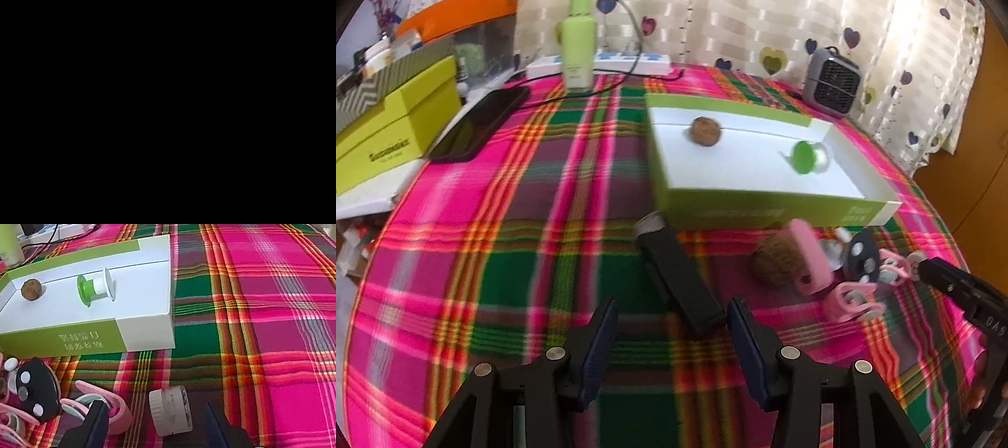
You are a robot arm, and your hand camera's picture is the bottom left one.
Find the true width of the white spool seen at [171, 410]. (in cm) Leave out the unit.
2.1
